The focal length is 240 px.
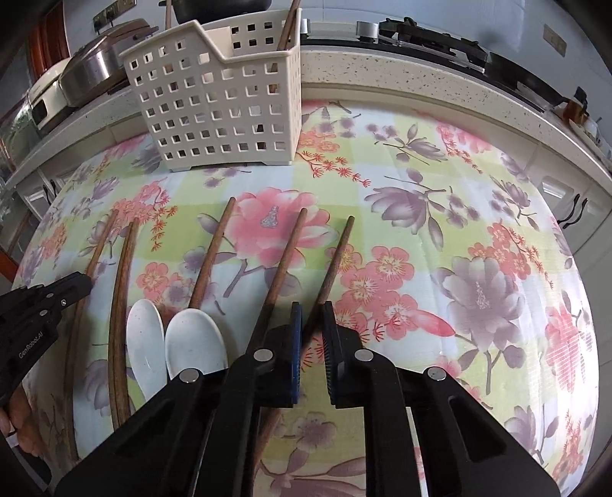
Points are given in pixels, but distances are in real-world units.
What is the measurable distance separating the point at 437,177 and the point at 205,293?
0.228m

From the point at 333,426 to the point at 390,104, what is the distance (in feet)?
1.047

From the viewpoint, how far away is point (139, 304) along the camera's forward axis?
0.109m

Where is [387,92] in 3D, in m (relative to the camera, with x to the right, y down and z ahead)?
(0.092, -0.185, 0.215)

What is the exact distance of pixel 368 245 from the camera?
6.23 inches

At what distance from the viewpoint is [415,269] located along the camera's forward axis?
0.146 metres

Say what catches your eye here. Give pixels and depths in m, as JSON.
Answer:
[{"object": "basket", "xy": [218, 111], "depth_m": 0.160}]

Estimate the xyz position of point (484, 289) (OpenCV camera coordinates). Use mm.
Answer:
(129, 27, 135)

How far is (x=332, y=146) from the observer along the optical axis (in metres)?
0.228

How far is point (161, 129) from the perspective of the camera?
0.557ft

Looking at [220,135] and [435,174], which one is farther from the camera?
[435,174]

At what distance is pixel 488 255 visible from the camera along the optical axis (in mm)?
151

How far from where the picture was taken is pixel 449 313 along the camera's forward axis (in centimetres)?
12.8

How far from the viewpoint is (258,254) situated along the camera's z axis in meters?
0.156

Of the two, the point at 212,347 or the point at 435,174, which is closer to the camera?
the point at 212,347

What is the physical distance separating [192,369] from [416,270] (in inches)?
5.54

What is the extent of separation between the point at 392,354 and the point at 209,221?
160 mm

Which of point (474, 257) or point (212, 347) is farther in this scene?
point (474, 257)
